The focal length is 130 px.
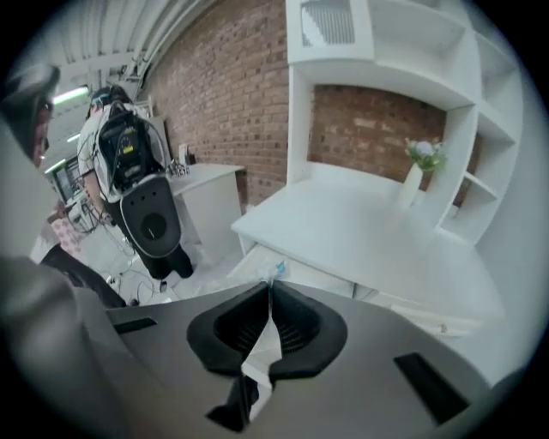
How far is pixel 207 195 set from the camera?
830mm

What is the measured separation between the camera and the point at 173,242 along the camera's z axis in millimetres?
675

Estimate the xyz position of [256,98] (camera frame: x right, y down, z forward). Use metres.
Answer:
(-0.112, -0.823, 0.697)

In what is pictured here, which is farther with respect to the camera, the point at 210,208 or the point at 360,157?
the point at 210,208

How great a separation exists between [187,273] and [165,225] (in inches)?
20.84

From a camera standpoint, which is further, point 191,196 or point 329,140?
point 191,196

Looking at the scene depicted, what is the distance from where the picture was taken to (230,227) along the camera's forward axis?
1.13 metres

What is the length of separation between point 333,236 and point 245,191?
3.347 feet

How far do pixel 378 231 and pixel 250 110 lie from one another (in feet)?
3.46

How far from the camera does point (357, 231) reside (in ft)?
1.14

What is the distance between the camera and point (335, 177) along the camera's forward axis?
2.175ft

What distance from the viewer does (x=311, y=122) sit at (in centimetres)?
63.5

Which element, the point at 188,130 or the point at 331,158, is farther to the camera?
the point at 188,130

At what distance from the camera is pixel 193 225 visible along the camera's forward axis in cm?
80.5

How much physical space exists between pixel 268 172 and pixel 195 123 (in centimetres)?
105.0

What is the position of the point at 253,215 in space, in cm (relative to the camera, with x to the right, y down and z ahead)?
(-6.5, -0.7, 42.0)

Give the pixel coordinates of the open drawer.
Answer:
(258, 261)

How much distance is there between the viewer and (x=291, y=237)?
342mm
